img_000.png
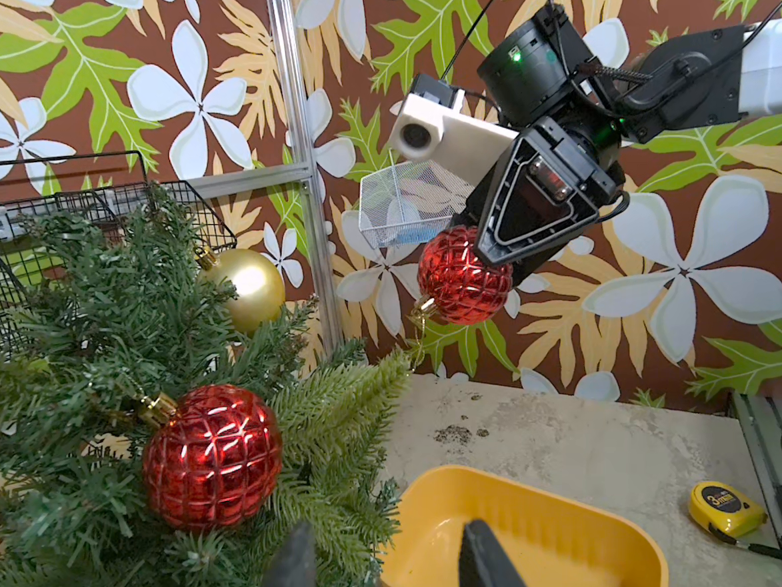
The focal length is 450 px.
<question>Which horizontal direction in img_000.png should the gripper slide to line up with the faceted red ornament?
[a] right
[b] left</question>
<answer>b</answer>
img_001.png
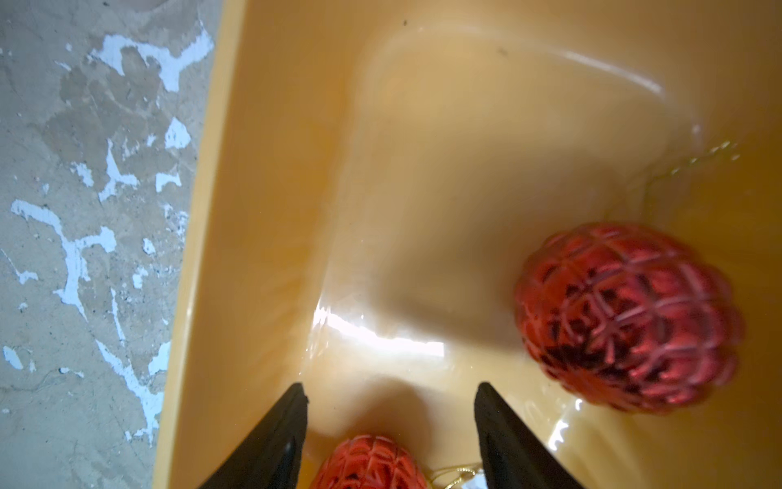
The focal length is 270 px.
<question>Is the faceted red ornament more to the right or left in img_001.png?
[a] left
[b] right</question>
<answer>b</answer>
